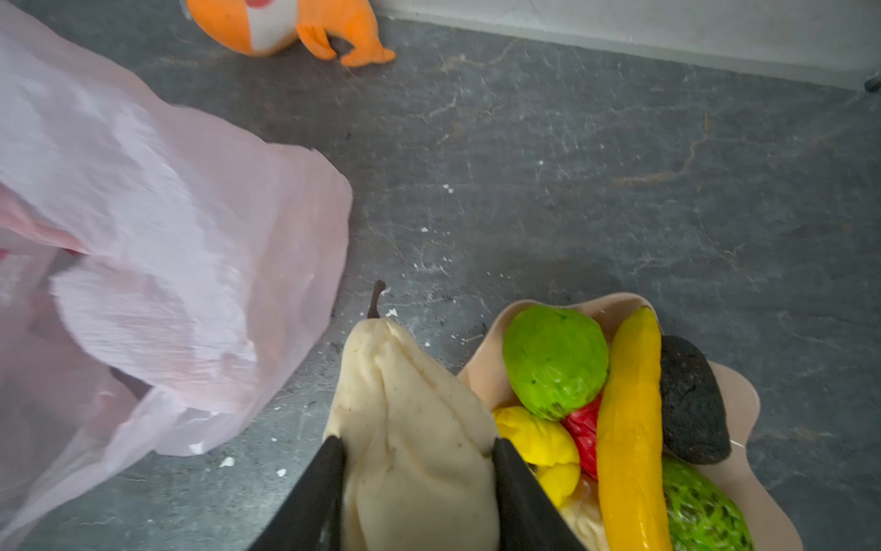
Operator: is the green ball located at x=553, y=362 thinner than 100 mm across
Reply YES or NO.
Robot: YES
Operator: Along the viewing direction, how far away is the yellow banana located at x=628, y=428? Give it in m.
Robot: The camera sees the yellow banana located at x=628, y=428 at a depth of 0.194 m.
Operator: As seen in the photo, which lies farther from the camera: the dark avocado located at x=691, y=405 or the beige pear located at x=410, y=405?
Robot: From the camera's viewpoint, the farther of the dark avocado located at x=691, y=405 and the beige pear located at x=410, y=405 is the dark avocado.
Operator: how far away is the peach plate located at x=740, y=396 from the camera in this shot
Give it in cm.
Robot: The peach plate located at x=740, y=396 is at a depth of 22.8 cm.
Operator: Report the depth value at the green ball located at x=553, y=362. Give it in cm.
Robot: The green ball located at x=553, y=362 sits 20.1 cm from the camera.
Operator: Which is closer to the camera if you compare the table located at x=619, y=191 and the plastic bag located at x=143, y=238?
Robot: Checking the table located at x=619, y=191 against the plastic bag located at x=143, y=238, the one with less depth is the plastic bag.
